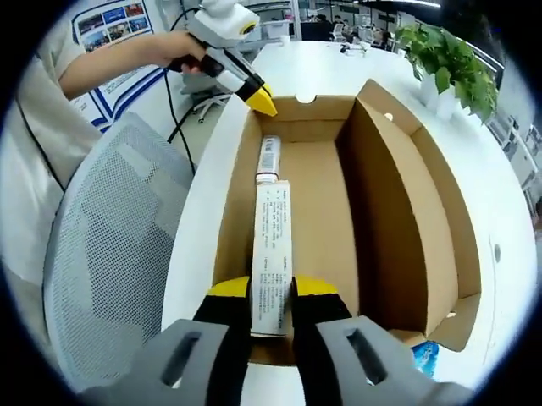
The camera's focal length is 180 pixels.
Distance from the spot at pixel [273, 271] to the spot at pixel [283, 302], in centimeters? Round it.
2 cm
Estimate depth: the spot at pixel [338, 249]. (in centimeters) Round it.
19 cm
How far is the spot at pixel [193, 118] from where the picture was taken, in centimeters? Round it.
192 cm
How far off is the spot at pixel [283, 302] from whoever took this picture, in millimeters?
101 mm
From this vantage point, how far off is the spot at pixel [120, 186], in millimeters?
188 mm
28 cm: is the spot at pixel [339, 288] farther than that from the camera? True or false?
false
